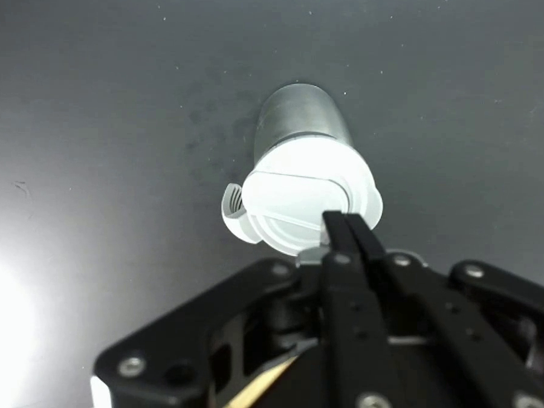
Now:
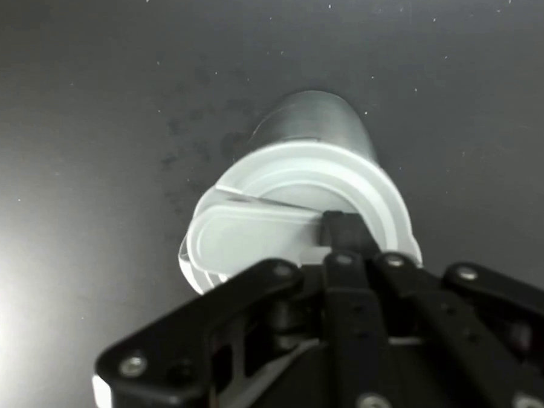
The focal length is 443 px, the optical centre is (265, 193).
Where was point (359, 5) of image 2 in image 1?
[332, 9]
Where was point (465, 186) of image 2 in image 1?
[424, 142]
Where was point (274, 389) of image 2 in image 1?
on the gripper
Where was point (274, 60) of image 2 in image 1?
[269, 58]
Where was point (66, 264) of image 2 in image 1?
[113, 237]
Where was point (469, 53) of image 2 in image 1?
[419, 40]
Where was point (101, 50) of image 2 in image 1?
[129, 62]
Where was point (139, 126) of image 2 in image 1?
[165, 119]
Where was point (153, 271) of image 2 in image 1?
[186, 235]
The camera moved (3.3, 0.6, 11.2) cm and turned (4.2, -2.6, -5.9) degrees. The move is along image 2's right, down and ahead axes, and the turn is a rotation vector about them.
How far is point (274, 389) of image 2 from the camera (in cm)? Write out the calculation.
In image 1: it moves with the camera, so can't triangulate
Depth by eye ≈ 8.4 cm
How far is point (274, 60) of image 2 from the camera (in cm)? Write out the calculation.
In image 1: (269, 58)
Lens distortion: small
Without the rotation = (269, 58) rotated by (-4.2, 2.6, 5.9) degrees = (301, 95)
Parallax in y = 95 - 60 = 35 px
Pixels from centre = 95 - 193 = -98 px
Depth = (focal length × move down - pixels from centre × move ahead) / parallax = (443 × 0.6 - (-98) × 11.2) / 35 = (265.8 - (-1097.6)) / 35 = 1363.4 / 35 = 39.0 cm
